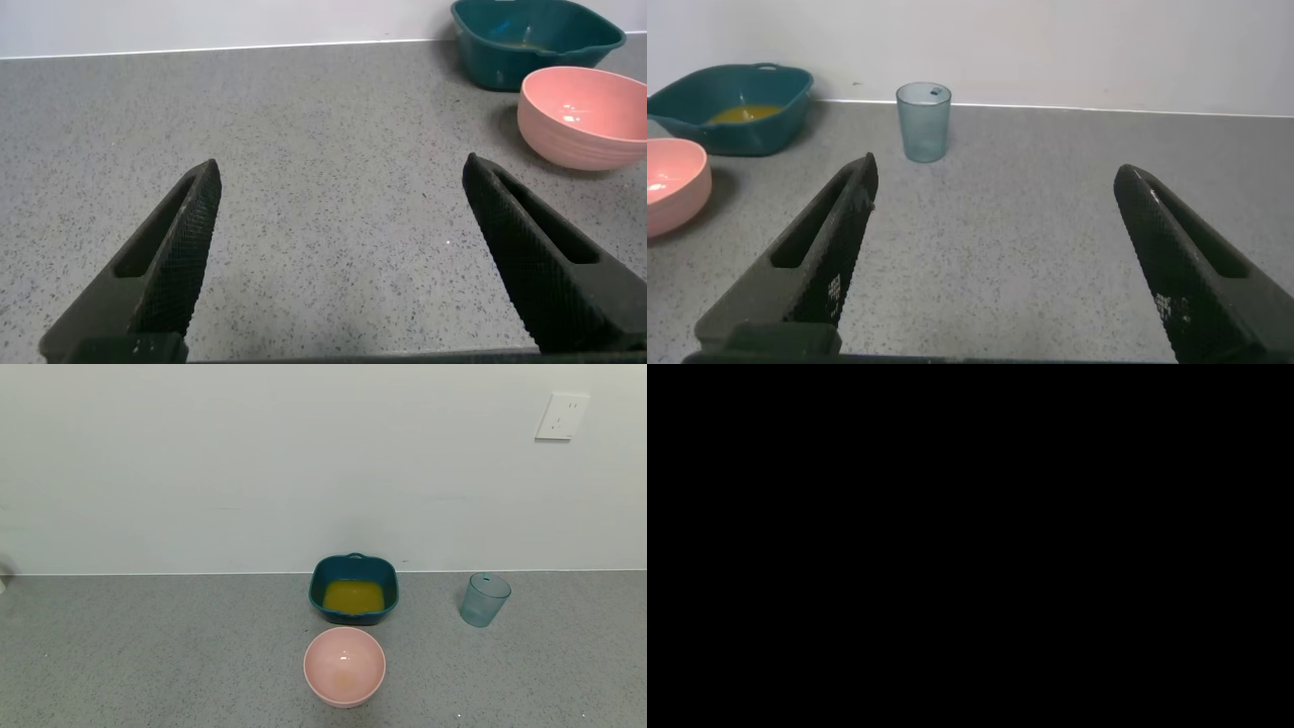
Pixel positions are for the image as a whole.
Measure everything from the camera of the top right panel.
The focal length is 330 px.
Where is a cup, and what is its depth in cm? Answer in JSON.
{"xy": [924, 120], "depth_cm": 48.9}
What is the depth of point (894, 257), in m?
0.40
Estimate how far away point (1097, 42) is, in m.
0.65
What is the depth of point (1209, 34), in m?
0.65
